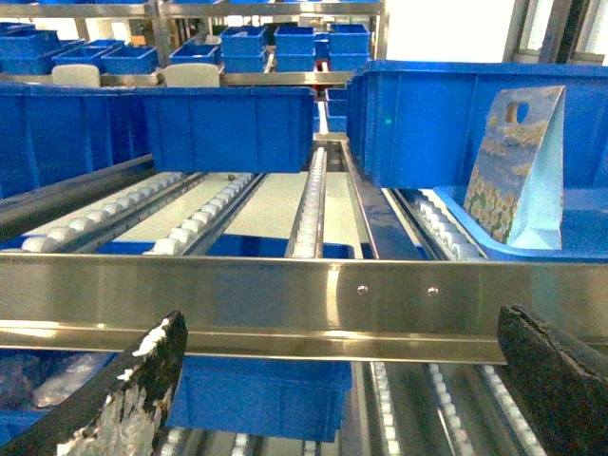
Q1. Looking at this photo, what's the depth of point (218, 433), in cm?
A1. 80.1 centimeters

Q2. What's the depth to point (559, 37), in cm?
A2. 87.9 centimeters

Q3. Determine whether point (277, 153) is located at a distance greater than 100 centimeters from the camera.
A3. no

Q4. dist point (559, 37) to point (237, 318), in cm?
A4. 99.8 centimeters

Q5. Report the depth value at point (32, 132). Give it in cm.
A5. 54.4 centimeters

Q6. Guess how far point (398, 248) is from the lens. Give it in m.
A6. 0.334 meters

